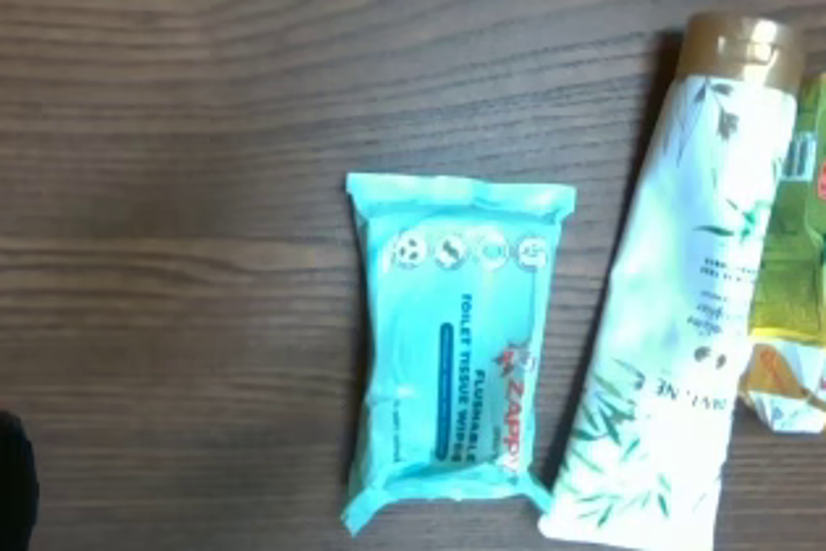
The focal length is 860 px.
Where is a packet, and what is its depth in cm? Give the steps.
Pixel: (457, 237)
Endpoints: (457, 500), (460, 180)
Size in the image = sqrt((460 - 457)**2 + (500 - 180)**2) = 320 px
Actual size ~ 11.7 cm
Distance = focal length * actual size / size in the image = 860 * 11.7 / 320 = 31.4 cm
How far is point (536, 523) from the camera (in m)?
0.337
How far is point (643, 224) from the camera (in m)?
0.332
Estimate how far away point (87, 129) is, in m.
0.325
